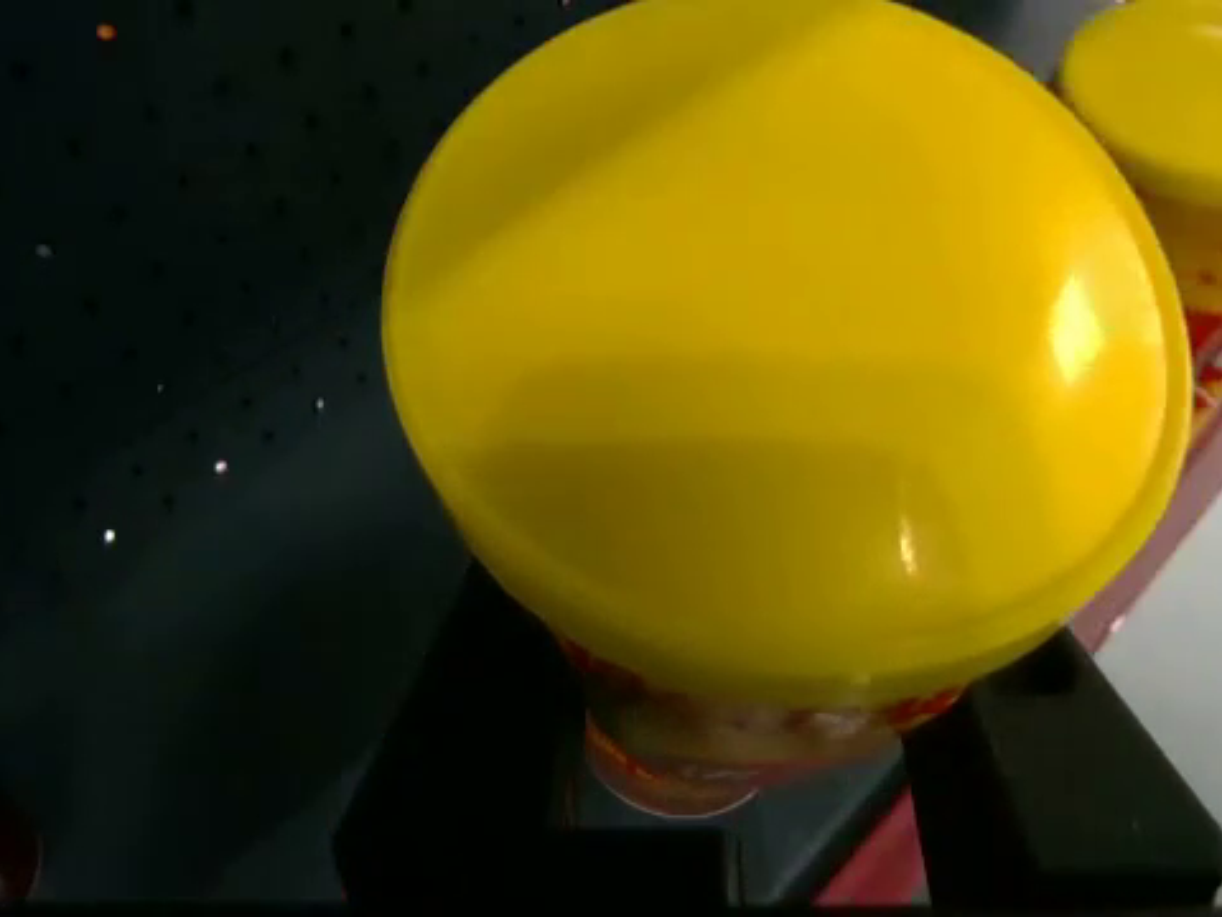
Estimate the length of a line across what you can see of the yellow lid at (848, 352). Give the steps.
Actual span: about 6.3 cm
Edges: (385, 352), (1185, 352)
Span in pixels = 1185 - 385 = 800 px
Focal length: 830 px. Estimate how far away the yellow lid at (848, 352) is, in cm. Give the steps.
Distance from the camera = focal length * actual span / span in pixels = 830 * 6.3 / 800 = 6.5 cm
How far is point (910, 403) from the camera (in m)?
0.062
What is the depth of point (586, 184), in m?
0.067
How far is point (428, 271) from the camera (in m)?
0.064
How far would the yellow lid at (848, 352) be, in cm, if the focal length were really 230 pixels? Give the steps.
Distance from the camera = focal length * actual span / span in pixels = 230 * 6.3 / 800 = 1.8 cm
